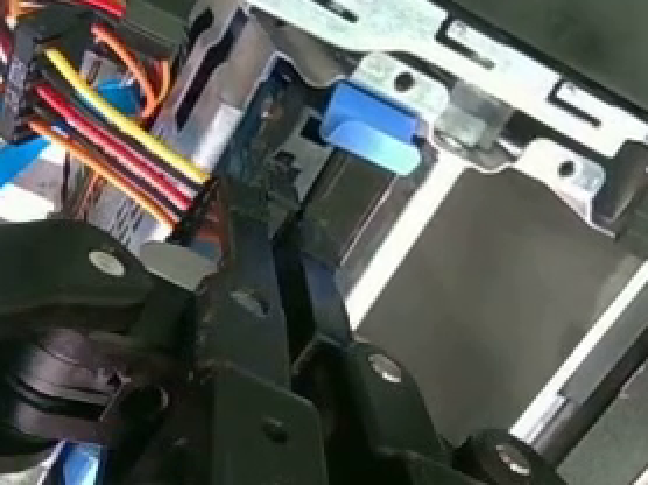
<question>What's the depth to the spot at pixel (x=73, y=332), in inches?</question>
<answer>4.1 in.</answer>
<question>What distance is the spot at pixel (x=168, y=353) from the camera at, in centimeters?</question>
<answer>11.5 cm.</answer>
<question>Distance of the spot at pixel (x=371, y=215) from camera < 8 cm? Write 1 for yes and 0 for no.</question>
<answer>0</answer>
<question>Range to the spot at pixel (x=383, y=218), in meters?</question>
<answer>0.175 m.</answer>
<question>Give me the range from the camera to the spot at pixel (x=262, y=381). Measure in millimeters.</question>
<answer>103 mm.</answer>
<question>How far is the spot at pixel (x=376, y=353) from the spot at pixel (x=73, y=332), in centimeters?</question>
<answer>4.7 cm.</answer>
